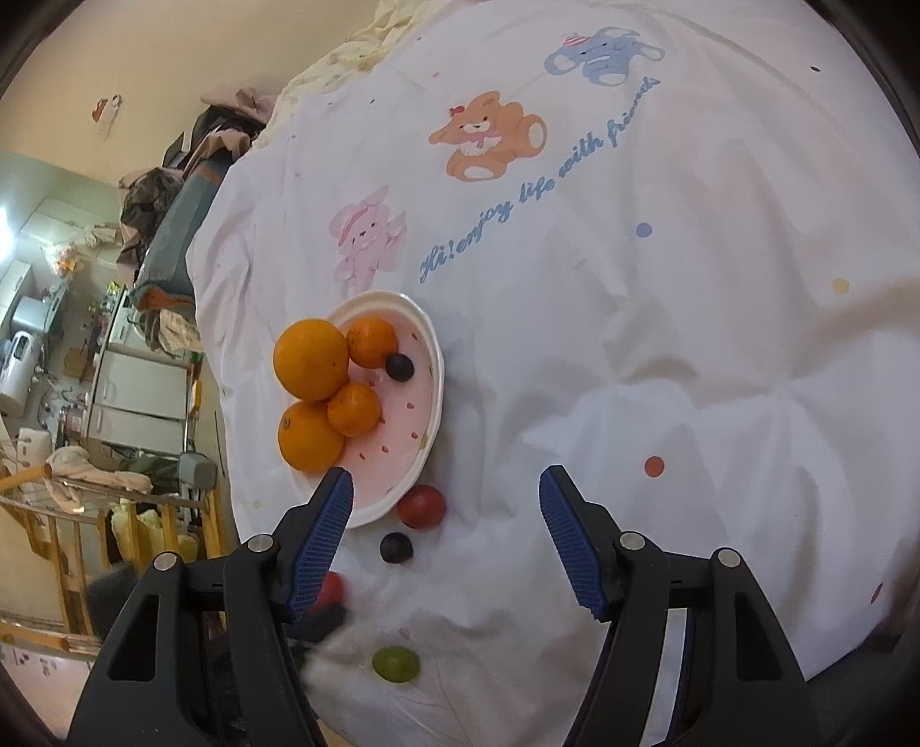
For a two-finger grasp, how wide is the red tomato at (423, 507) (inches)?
1.2
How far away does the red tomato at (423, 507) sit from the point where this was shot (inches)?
8.8
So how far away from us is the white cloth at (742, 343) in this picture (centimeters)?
13.6
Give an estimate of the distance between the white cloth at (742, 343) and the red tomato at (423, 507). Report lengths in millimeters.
216
